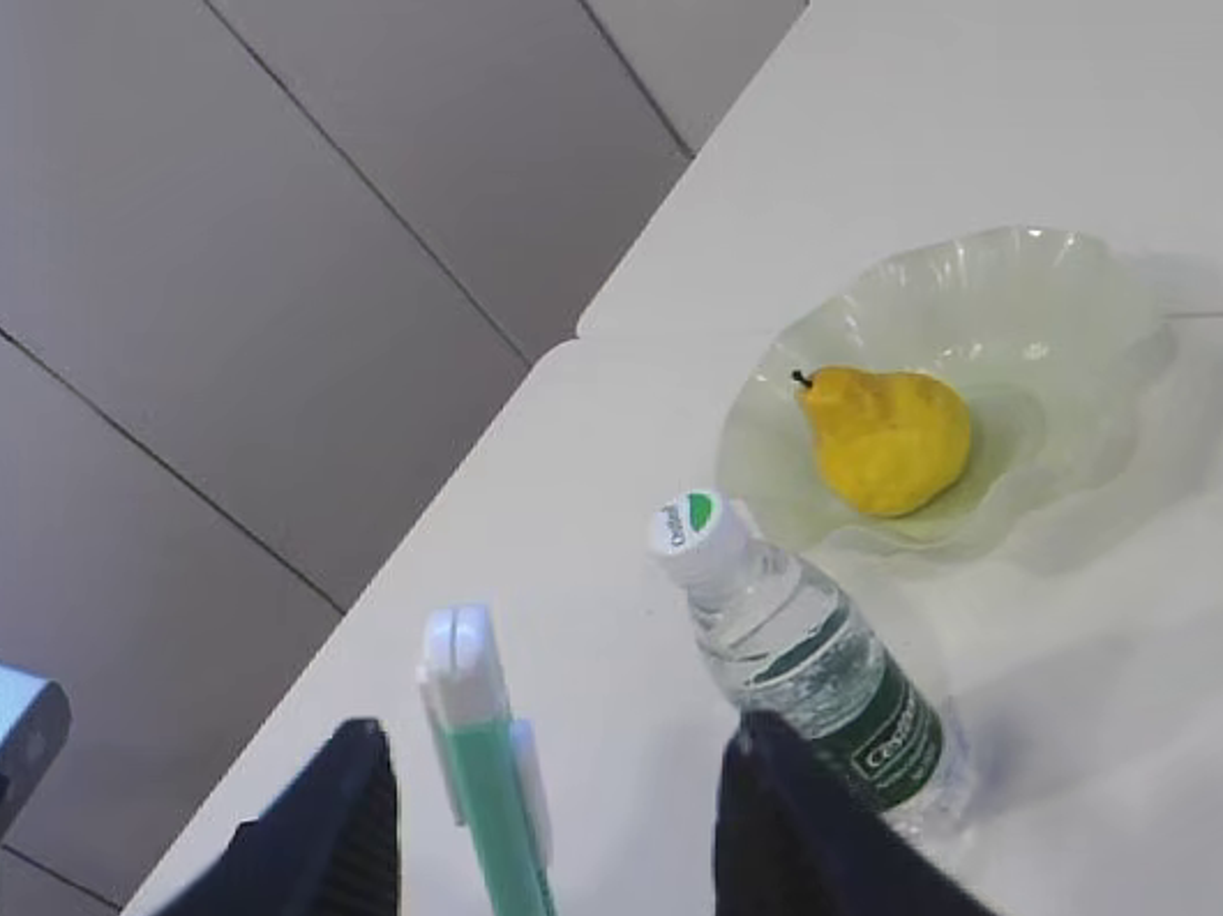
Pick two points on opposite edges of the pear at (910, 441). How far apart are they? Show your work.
Physical size ≈ 7.6 cm
Endpoints: (813, 441), (972, 441)
Size in the image = 972 - 813 = 159 px
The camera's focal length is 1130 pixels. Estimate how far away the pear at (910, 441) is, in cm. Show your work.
Distance = focal length * physical size / size in the image = 1130 * 7.6 / 159 = 54.0 cm
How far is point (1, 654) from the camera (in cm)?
115.2
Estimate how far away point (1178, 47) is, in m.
0.704
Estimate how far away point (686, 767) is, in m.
0.570
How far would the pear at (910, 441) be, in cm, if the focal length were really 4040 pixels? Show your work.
Distance = focal length * physical size / size in the image = 4040 * 7.6 / 159 = 193.1 cm
